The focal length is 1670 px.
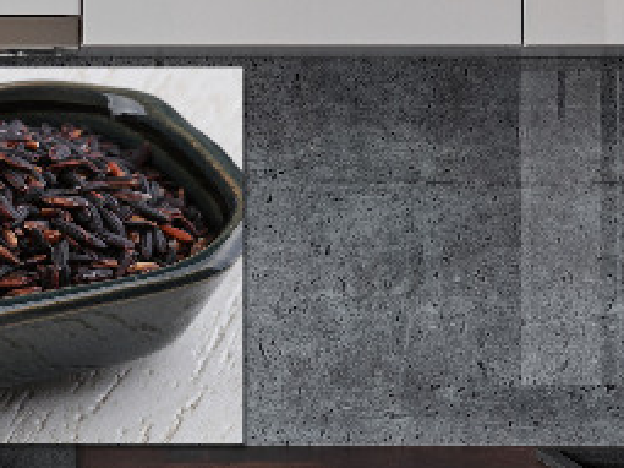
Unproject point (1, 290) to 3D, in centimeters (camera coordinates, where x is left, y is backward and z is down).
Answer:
(41, -219, 7)

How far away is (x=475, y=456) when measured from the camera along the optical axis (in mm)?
2321

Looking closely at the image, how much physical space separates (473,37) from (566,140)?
0.42 m

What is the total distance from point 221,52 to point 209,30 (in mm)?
176

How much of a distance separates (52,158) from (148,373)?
34cm

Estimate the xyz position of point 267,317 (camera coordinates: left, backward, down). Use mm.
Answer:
(64, -2386, 118)

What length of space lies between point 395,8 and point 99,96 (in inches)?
19.1

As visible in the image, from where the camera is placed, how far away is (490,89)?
2421 mm

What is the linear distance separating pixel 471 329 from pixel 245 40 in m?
0.63

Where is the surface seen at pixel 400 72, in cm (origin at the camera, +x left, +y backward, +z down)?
(-12, -240, -23)

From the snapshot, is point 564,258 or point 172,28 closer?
point 172,28

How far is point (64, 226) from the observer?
2.19 meters

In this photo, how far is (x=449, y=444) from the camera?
7.97ft

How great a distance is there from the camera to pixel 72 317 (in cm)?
215

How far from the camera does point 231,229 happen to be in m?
2.28

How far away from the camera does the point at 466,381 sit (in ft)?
7.97

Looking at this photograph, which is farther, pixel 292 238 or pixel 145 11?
pixel 292 238

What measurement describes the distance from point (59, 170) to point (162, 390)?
1.14 ft

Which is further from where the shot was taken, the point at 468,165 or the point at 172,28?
the point at 468,165

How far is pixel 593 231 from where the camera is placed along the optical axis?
2.44 m

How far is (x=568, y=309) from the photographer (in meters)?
2.44
